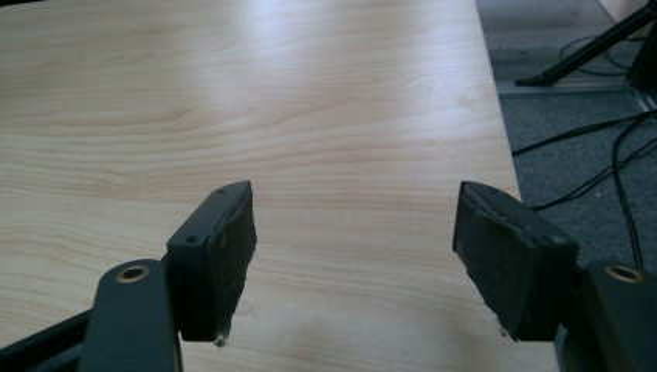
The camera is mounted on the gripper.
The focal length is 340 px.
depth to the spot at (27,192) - 20.4 cm
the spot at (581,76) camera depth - 116.3 cm
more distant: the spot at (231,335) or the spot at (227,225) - the spot at (231,335)
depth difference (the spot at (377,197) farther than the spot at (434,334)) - 4.3 cm
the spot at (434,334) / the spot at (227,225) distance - 8.0 cm
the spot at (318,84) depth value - 23.3 cm
